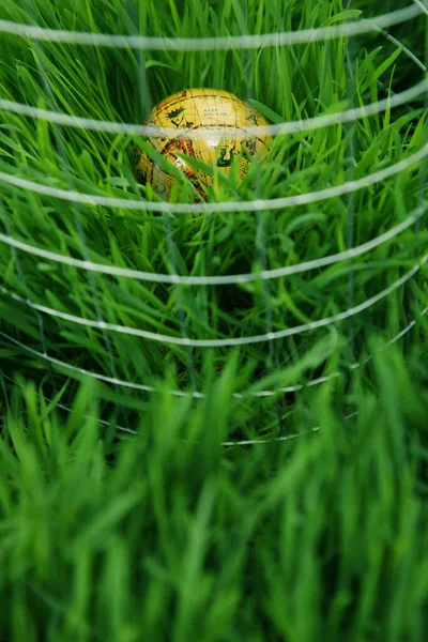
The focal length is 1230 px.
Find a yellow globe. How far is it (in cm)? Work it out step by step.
Position in the image: (207, 144)
Edges: (136, 163), (261, 115)
Span in the image = √((261 − 136)² + (163 − 115)²) = 134 px
Real span ≈ 10.3 cm
Distance = focal length × real span / span in the image = 1230 × 10.3 / 134 = 94.5 cm
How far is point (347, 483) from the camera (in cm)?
72.1
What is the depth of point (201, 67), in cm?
101.6
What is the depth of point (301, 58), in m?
0.994
